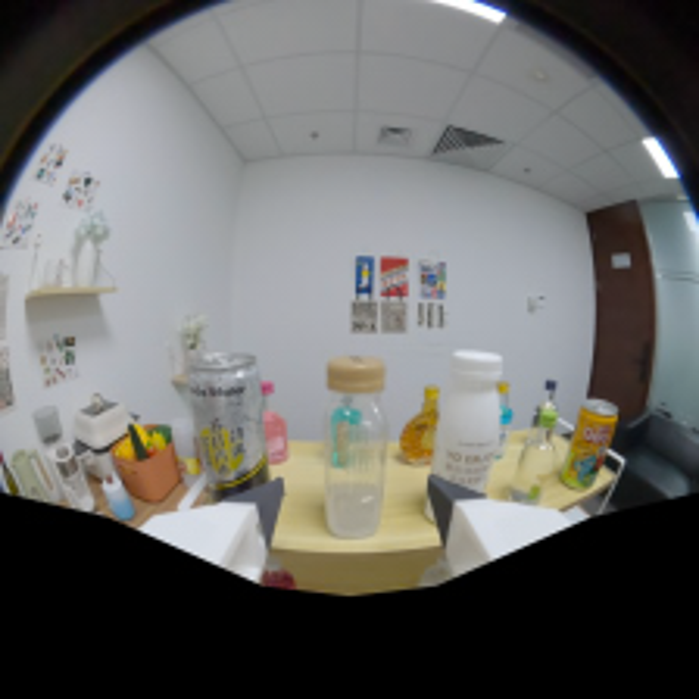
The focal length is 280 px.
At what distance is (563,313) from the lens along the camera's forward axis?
2.007 m

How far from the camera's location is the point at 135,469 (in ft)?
1.581

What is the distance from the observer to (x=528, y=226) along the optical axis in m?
1.892

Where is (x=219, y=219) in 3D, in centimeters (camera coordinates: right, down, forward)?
(-92.2, -93.7, 161.9)

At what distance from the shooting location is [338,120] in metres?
1.348

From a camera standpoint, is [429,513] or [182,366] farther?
[182,366]

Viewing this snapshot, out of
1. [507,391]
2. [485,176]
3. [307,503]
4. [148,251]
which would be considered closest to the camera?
[307,503]

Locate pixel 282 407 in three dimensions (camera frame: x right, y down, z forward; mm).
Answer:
(-537, 447, 2105)

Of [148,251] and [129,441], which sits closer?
[129,441]

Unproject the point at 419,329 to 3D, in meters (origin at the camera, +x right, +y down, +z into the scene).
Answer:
(0.531, -0.169, 2.022)

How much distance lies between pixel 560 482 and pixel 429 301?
189.2 centimetres

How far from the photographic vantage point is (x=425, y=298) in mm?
1989

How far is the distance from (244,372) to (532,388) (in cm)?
263.7

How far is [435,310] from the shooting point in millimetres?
2002

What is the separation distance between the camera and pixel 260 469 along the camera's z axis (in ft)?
0.610

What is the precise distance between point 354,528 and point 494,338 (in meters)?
2.221

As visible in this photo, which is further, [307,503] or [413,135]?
[413,135]

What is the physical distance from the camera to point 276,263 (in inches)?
76.69

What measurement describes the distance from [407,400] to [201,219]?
77.77 inches

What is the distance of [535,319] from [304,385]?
2.080 m

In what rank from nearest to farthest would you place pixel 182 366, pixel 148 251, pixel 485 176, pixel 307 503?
pixel 307 503 → pixel 148 251 → pixel 182 366 → pixel 485 176

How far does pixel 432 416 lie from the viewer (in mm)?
295

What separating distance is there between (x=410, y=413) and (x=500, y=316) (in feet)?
3.630
